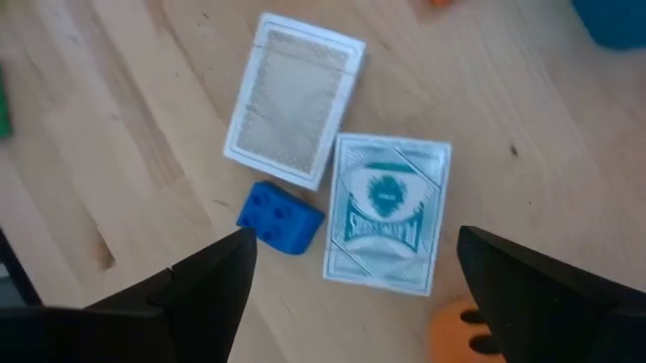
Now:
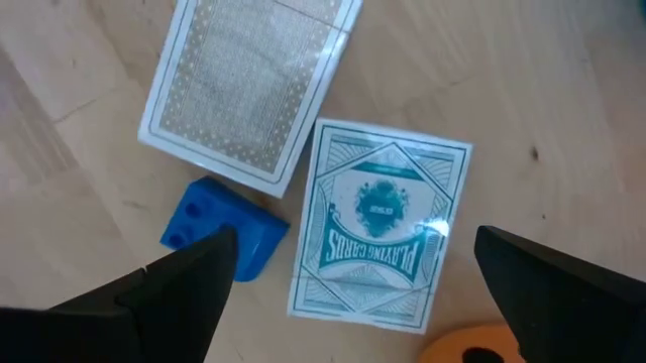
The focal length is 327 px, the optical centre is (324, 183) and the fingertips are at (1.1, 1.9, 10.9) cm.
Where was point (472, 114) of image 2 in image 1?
[458, 124]
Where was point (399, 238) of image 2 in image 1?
[402, 217]
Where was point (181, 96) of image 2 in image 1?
[249, 125]
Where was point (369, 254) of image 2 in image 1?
[381, 230]
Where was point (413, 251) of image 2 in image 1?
[413, 228]
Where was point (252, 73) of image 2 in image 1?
[293, 107]
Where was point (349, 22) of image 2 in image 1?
[354, 68]
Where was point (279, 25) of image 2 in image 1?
[310, 75]
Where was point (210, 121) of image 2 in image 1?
[267, 140]
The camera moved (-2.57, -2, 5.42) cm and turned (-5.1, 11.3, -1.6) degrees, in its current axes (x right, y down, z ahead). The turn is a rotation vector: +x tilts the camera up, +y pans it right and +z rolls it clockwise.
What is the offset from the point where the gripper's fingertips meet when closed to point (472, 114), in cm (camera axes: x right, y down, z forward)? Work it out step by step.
Match in image 1: (458, 124)
Lens distortion: small
With the camera's turn undone = (458, 124) rotated by (5.1, -11.3, 1.6) degrees = (391, 100)
Disparity in x = 391 - 472 = -81 px
Pixels from centre = 391 - 324 = 67 px
Depth = (focal length * move right - pixels from centre * move ahead) / disparity = (327 * (-2.57) - 67 * 5.42) / (-81) = (-840.39 - 363.14) / (-81) = -1203.53 / (-81) = 14.9 cm
Right of the camera = (x - centre x) * depth / focal length = (472 - 324) * 14.9 / 327 = 6.7 cm
Down from the camera = (y - centre y) * depth / focal length = (114 - 183) * 14.9 / 327 = -3.1 cm
From the fingertips = (right, down, depth) - fingertips = (6.7, -3.1, 14.9) - (1.1, 1.9, 10.9) = (5.6, -5.0, 4.0) cm
If I closed now, would that point be between the fingertips? no
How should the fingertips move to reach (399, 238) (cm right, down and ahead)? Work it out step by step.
Match in image 1: (402, 217)
Lens distortion: small
With the camera's turn undone = (402, 217) rotated by (5.1, -11.3, 1.6) degrees = (335, 188)
Disparity in x = 335 - 399 = -64 px
Pixels from centre = 335 - 324 = 11 px
Depth = (focal length * move right - pixels from centre * move ahead) / disparity = (327 * (-2.57) - 11 * 5.42) / (-64) = (-840.39 - 59.62) / (-64) = -900.01 / (-64) = 14.1 cm
Right of the camera = (x - centre x) * depth / focal length = (399 - 324) * 14.1 / 327 = 3.2 cm
Down from the camera = (y - centre y) * depth / focal length = (238 - 183) * 14.1 / 327 = 2.4 cm
From the fingertips = (right, down, depth) - fingertips = (3.2, 2.4, 14.1) - (1.1, 1.9, 10.9) = (2.1, 0.5, 3.2) cm
If I closed now, would that point be between the fingertips? no
